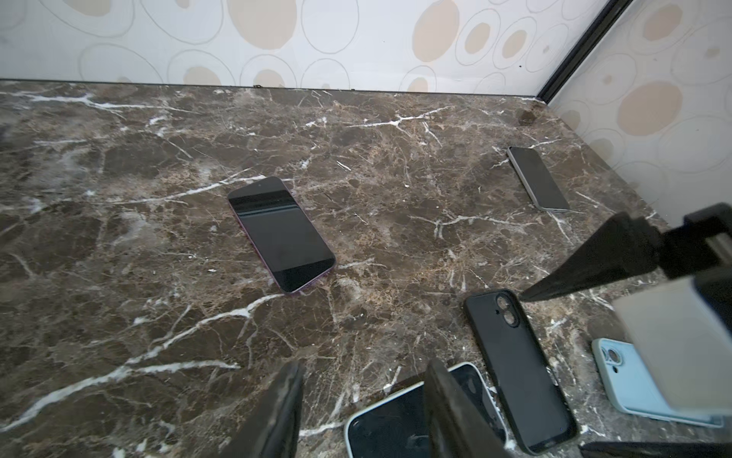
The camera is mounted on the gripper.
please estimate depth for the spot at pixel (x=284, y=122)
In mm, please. 423 mm
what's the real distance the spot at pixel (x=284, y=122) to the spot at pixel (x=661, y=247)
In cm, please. 44.1 cm
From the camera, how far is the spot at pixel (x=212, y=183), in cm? 33.2 cm
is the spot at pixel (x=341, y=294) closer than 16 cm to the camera No
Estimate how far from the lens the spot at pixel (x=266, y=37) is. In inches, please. 17.2 in
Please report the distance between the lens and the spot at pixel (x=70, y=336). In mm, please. 219 mm
